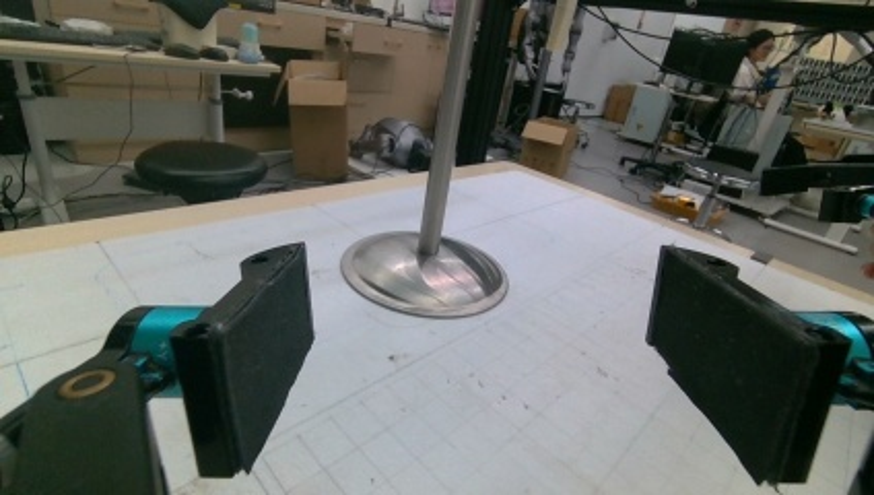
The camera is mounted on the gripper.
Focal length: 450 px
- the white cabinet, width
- around 29.3 cm
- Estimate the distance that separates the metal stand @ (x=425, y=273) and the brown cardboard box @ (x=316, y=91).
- around 197.3 cm
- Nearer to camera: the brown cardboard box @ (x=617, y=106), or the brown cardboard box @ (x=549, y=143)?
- the brown cardboard box @ (x=549, y=143)
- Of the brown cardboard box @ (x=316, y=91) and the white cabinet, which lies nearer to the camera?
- the brown cardboard box
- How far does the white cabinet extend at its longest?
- around 48.4 cm
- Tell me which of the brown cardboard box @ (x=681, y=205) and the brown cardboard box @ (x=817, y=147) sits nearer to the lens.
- the brown cardboard box @ (x=681, y=205)
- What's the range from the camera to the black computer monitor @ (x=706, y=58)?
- around 327.0 cm
